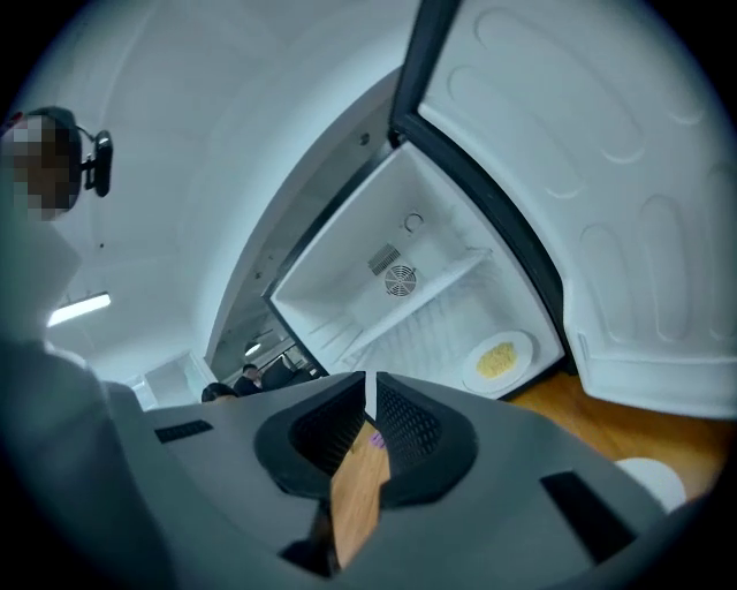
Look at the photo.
Measured in 3D, the distance from the spot at (442, 261) to the spot at (304, 373) is 114.3 centimeters.
The camera sees the spot at (417, 195) at a depth of 34.2 centimeters.
Taking the spot at (350, 328) as the reference, the spot at (304, 373) is farther away by 64.2 centimeters.
The estimated depth of the spot at (455, 172) from the camera is 15.3 centimeters.
Between the spot at (359, 241) and the spot at (313, 197), the more distant from the lens is the spot at (313, 197).
